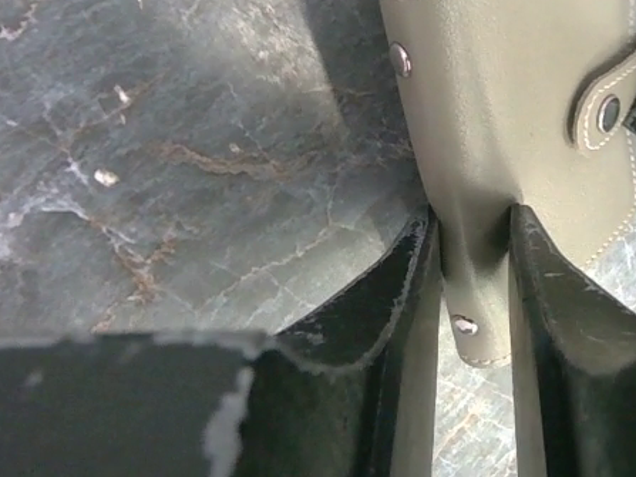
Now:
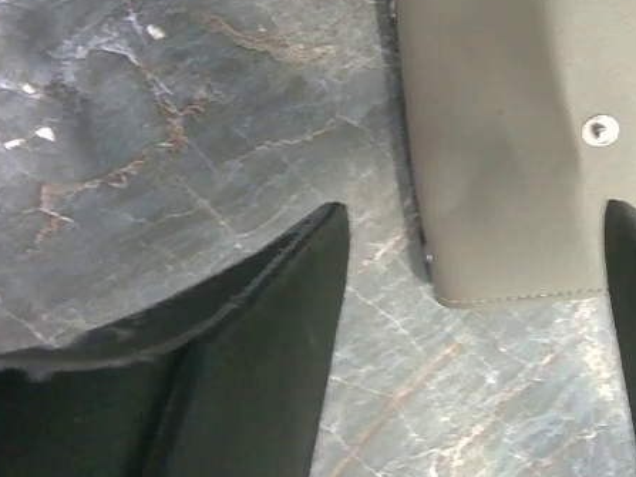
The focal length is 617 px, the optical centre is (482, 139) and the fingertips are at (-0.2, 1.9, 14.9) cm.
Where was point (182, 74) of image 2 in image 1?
[145, 218]
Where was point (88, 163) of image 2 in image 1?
[41, 340]
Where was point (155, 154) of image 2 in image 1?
[123, 311]
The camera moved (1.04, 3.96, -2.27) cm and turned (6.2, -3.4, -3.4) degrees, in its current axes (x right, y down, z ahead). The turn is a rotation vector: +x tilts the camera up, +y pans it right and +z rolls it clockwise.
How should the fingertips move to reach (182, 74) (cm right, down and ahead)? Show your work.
In image 1: (145, 218)
Lens distortion: small
Corrected for the turn = (145, 218) rotated by (-6.2, 3.4, 3.4) degrees = (180, 265)
Shift in y = 265 - 74 = 191 px
Pixels from centre = 265 - 139 = 126 px
Depth = (focal length · move down - pixels from centre · move ahead) / shift = (617 · 3.96 - 126 · (-2.27)) / 191 = (2443.32 - (-286.02)) / 191 = 2729.34 / 191 = 14.3 cm
Right of the camera = (x - centre x) · depth / focal length = (182 - 482) · 14.3 / 617 = -7.0 cm
Down from the camera = (y - centre y) · depth / focal length = (74 - 139) · 14.3 / 617 = -1.5 cm
Offset = (right, down, depth) - fingertips = (-7.0, -1.5, 14.3) - (-0.2, 1.9, 14.9) = (-6.8, -3.4, -0.6) cm
Between the fingers? no
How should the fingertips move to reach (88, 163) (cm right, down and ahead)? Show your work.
In image 1: (41, 340)
Lens distortion: small
Corrected for the turn = (41, 340) rotated by (-6.2, 3.4, 3.4) degrees = (66, 381)
Shift in y = 381 - 163 = 218 px
Pixels from centre = 381 - 139 = 242 px
Depth = (focal length · move down - pixels from centre · move ahead) / shift = (617 · 3.96 - 242 · (-2.27)) / 218 = (2443.32 - (-549.34)) / 218 = 2992.66 / 218 = 13.7 cm
Right of the camera = (x - centre x) · depth / focal length = (88 - 482) · 13.7 / 617 = -8.7 cm
Down from the camera = (y - centre y) · depth / focal length = (163 - 139) · 13.7 / 617 = 0.5 cm
Offset = (right, down, depth) - fingertips = (-8.7, 0.5, 13.7) - (-0.2, 1.9, 14.9) = (-8.5, -1.4, -1.2) cm
Between the fingers? no
